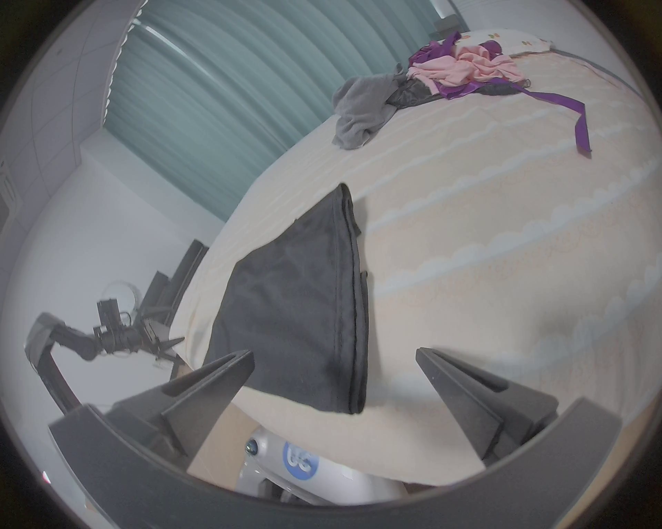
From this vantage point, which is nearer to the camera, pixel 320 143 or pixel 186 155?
pixel 320 143

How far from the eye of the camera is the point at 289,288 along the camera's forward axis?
0.647 feet

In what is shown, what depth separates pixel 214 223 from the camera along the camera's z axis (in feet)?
7.632

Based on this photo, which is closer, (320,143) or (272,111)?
(320,143)

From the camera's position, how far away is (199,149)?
1462mm

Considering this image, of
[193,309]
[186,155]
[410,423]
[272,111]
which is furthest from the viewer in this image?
[186,155]

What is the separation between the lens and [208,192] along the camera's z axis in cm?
197.0

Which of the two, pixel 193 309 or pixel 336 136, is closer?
pixel 336 136

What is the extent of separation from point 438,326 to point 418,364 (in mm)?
28

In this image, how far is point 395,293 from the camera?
0.134 meters

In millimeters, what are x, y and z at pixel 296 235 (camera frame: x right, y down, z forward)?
(-48, -42, 247)

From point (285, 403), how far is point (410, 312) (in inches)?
5.48

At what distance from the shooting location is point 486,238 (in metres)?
0.105

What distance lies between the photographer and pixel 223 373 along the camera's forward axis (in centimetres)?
6.4

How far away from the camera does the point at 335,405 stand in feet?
0.345

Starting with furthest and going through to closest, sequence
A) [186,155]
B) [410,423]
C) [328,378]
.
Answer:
[186,155]
[328,378]
[410,423]

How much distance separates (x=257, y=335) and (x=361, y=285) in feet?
0.436

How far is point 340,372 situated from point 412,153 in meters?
0.275

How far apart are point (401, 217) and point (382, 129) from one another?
297 mm

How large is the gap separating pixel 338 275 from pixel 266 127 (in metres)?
1.798

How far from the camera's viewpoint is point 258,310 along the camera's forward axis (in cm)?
21.3

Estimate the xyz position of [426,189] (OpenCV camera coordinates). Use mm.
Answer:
(101, -78, 165)

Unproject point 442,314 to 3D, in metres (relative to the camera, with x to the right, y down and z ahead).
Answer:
(0.073, 0.033, 0.103)
